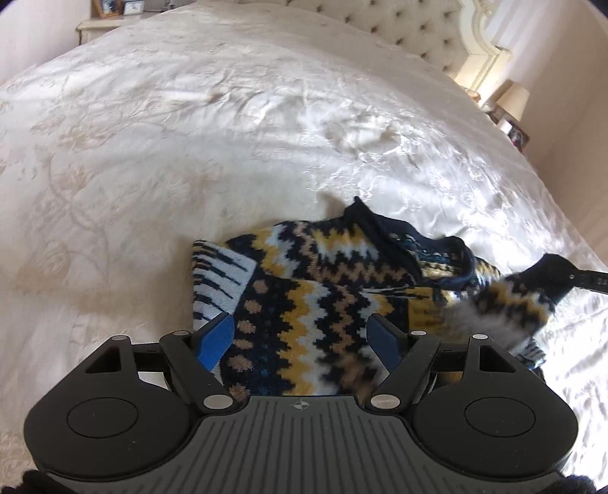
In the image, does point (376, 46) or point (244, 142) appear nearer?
point (244, 142)

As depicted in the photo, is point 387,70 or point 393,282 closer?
point 393,282

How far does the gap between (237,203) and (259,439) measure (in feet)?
0.76

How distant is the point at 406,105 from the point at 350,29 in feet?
2.23

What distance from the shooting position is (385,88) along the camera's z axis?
2.495 feet

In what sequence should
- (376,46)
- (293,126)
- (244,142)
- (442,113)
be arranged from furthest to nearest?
(376,46) → (442,113) → (293,126) → (244,142)

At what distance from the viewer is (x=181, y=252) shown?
0.21 metres

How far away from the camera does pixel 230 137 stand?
0.32m

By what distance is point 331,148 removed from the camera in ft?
1.27

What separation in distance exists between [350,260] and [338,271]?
0.058 feet

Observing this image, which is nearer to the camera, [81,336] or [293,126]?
[81,336]

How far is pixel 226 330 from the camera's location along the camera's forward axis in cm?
12.8

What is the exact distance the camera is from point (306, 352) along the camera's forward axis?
191 mm

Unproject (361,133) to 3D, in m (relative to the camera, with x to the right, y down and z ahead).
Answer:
(0.106, -0.212, 0.462)

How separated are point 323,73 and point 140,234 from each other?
656 mm

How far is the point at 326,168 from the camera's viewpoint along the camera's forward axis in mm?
345

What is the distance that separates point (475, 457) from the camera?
1.45 inches

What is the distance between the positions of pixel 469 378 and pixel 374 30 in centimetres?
168.5

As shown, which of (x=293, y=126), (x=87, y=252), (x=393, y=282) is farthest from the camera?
(x=293, y=126)

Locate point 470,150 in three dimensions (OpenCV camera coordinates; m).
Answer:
(0.510, -0.310, 0.701)

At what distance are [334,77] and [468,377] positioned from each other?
0.77m

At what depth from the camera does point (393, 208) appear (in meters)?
0.35

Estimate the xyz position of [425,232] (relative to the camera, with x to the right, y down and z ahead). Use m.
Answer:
(0.164, -0.028, 0.350)
